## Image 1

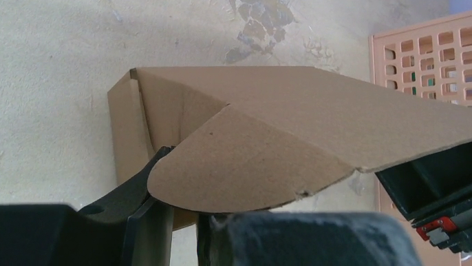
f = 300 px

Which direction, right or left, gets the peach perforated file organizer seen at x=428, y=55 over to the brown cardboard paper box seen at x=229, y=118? left
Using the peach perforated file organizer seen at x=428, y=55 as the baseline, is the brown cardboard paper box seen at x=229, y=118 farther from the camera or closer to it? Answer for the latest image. closer
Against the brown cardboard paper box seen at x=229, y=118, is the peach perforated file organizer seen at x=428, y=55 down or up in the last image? up
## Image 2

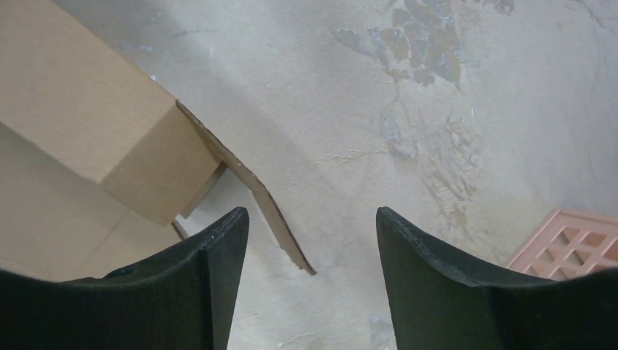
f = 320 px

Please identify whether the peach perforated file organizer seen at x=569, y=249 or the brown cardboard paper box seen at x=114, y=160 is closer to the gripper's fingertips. the brown cardboard paper box
